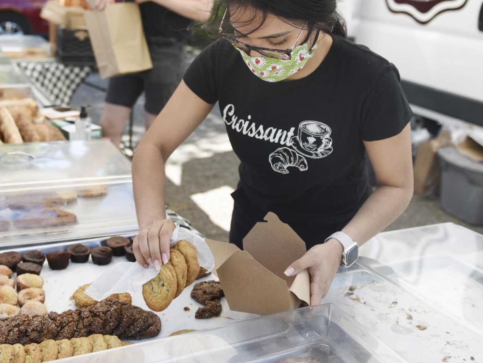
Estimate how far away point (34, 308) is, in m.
1.455
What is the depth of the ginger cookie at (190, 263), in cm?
135.5
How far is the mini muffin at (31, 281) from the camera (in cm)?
159.5
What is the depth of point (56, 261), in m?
1.710
